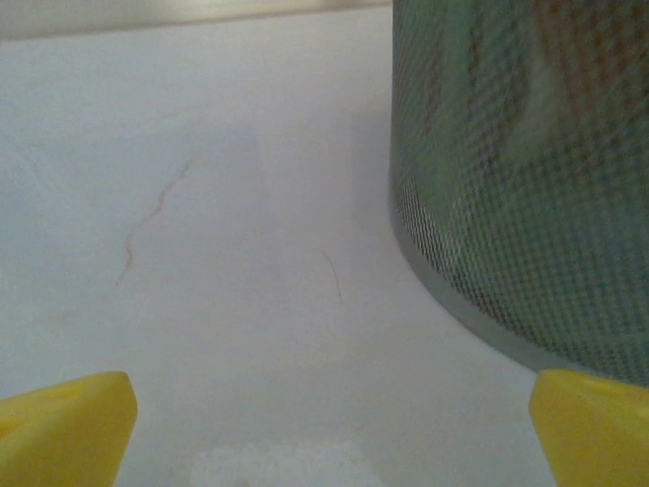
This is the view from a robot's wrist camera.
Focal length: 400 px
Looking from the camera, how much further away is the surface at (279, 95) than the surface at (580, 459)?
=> 0.221 m.
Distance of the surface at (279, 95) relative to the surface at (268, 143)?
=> 0.059 m.
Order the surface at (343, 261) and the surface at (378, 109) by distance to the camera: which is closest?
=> The surface at (343, 261).
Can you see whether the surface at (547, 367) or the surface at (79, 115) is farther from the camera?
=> The surface at (79, 115).
